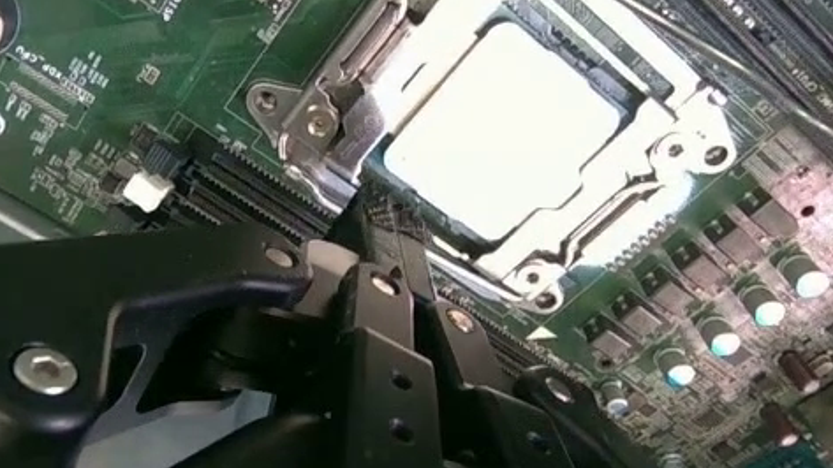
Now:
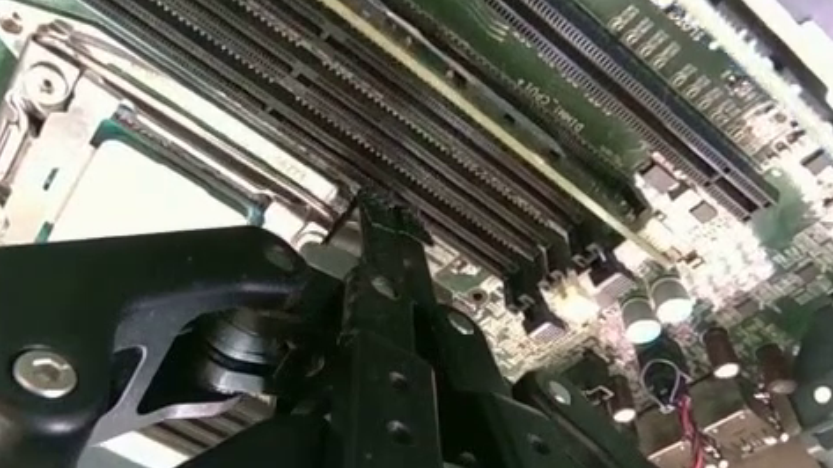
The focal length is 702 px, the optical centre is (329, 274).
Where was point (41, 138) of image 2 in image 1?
[423, 24]
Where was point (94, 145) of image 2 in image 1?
[479, 33]
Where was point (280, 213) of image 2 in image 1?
[653, 109]
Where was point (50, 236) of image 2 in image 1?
[383, 152]
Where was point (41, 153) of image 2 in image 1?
[415, 44]
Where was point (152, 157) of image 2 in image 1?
[542, 44]
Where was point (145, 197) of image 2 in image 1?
[517, 93]
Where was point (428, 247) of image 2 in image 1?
[780, 154]
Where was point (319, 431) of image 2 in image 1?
on the gripper
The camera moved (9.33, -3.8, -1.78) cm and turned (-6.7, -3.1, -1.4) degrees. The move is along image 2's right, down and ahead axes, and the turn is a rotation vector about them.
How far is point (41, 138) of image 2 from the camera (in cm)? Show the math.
Match in image 1: (423, 24)
Lens distortion: small
With the camera's turn undone = (423, 24) rotated by (6.7, 3.1, 1.4) degrees = (475, -73)
Disparity in x = 475 - 41 = 434 px
Pixels from centre = 475 - 329 = 146 px
Depth = (focal length * move right - pixels from centre * move ahead) / disparity = (702 * 9.33 - 146 * (-1.78)) / 434 = (6549.66 - (-259.88)) / 434 = 6809.54 / 434 = 15.7 cm
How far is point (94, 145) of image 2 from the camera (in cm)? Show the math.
Match in image 1: (479, 33)
Lens distortion: small
With the camera's turn undone = (479, 33) rotated by (6.7, 3.1, 1.4) degrees = (535, -63)
Disparity in x = 535 - 94 = 441 px
Pixels from centre = 535 - 329 = 206 px
Depth = (focal length * move right - pixels from centre * move ahead) / disparity = (702 * 9.33 - 206 * (-1.78)) / 441 = (6549.66 - (-366.68)) / 441 = 6916.34 / 441 = 15.7 cm
